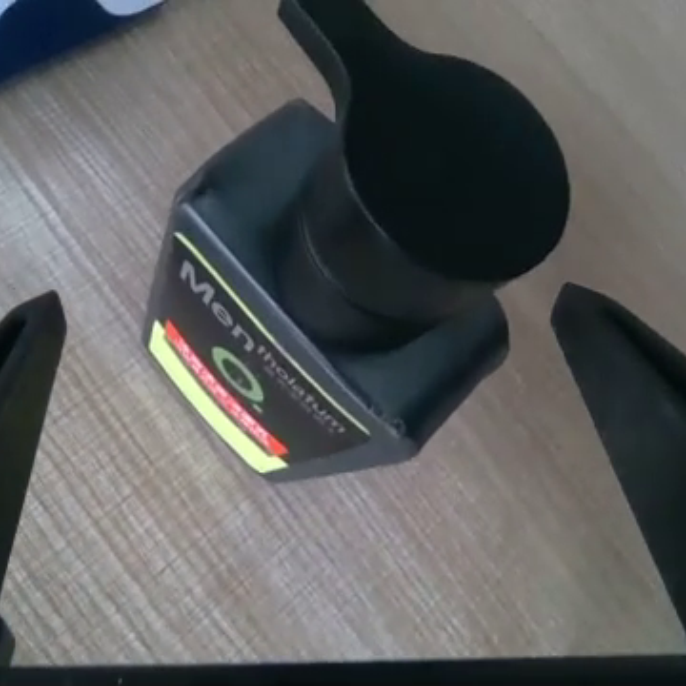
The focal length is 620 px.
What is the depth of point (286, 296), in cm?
10.6
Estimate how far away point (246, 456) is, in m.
0.189
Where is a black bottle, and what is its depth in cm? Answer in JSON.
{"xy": [359, 225], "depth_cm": 7.8}
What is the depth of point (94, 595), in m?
0.183
